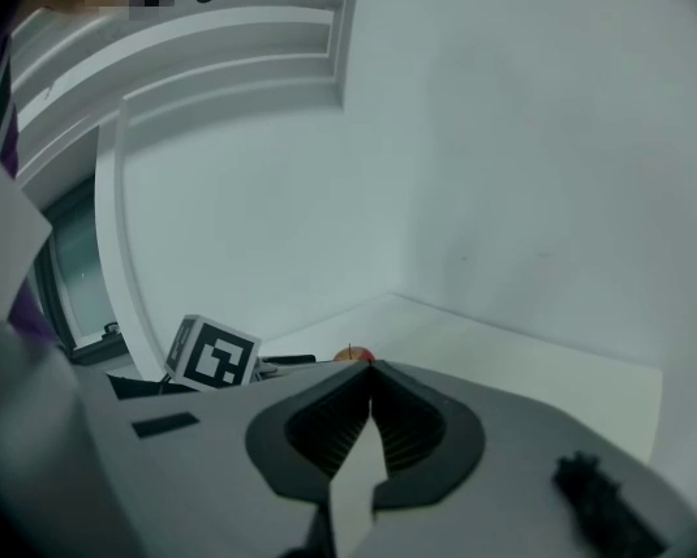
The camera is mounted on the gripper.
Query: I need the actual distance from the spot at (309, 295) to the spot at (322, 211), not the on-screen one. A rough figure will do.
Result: approximately 13 inches
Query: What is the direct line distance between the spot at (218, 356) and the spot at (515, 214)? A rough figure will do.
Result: approximately 18 inches
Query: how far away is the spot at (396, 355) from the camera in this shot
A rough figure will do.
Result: approximately 17 inches
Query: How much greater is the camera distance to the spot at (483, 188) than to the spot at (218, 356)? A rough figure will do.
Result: approximately 5 inches
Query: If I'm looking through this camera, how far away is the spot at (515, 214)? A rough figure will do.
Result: approximately 10 inches
